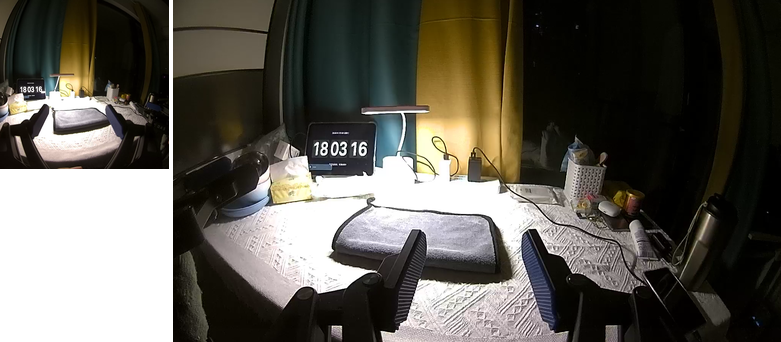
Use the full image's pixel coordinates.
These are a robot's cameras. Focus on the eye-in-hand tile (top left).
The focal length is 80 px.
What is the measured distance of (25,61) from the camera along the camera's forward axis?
528 millimetres

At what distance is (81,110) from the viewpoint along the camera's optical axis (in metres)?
0.53

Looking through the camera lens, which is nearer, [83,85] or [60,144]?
[60,144]

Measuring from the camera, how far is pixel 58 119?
0.38 metres

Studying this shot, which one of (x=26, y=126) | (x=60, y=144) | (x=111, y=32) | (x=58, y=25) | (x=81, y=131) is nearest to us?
(x=26, y=126)

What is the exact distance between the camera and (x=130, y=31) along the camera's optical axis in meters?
0.92

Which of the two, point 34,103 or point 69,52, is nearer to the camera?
point 34,103

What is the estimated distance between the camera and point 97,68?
78.0 centimetres

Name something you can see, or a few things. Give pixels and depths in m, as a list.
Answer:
- white patterned tablecloth [77, 141]: 0.261 m
- tablet clock [31, 89]: 0.533 m
- desk lamp [56, 93]: 0.610 m
- tissue box [17, 104]: 0.331 m

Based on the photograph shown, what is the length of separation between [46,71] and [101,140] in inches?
24.79

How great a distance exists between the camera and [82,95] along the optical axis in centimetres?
70.3

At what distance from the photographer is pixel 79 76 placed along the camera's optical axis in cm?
70.1

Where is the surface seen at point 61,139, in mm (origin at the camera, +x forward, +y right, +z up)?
(261, -90, -227)

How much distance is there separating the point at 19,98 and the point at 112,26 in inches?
47.04

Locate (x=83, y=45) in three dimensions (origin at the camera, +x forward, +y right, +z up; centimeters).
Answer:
(61.9, 0.1, 32.6)

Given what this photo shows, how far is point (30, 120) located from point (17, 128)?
0.02 meters

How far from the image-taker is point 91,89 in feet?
2.56

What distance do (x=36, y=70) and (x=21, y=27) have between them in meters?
0.46
